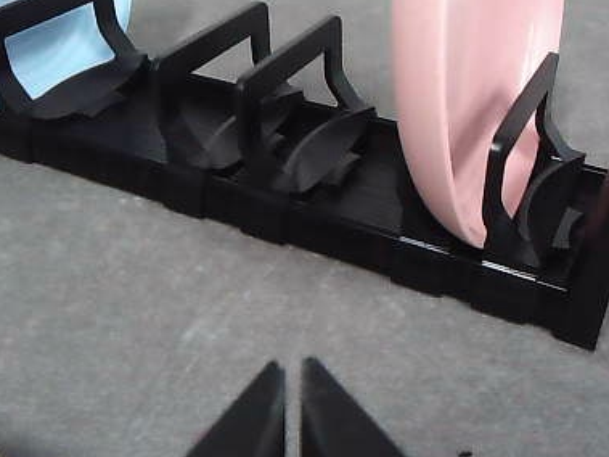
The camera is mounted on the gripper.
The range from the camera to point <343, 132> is 39.7 centimeters.
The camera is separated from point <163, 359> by 28.8 centimeters.
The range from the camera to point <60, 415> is 26.4 centimeters.
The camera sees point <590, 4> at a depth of 64.3 centimeters.
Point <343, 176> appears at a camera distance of 38.9 centimeters.
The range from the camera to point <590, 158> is 42.4 centimeters.
